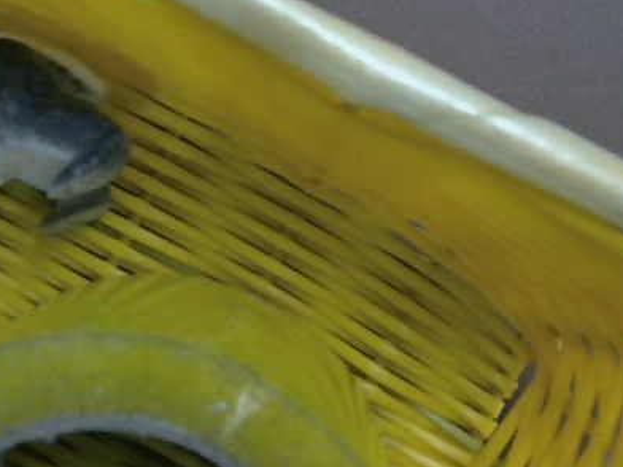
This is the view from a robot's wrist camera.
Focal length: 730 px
Query: How far back from the lens is the point at (617, 16)?
1: 271 mm
2: 180 mm
Result: 2
Query: Quick one: depth of the point at (614, 389)?
1: 160 mm
2: 327 mm
3: 668 mm
Result: 1
Query: The point at (123, 386) vs the point at (201, 148): is the first one nearer the camera?
1: No
2: Yes
Result: 2
Query: Which object lies further away from the lens, the point at (81, 342) or the point at (148, 207)?
1: the point at (148, 207)
2: the point at (81, 342)
Result: 1
Query: How far is the point at (69, 210) from where the picture was taken?
1: 162 mm
2: 92 mm
Result: 1
Query: How far from the point at (201, 148) is the point at (614, 389)?
1: 104 mm
2: 47 mm
3: 10 mm
4: 22 mm
Result: 1
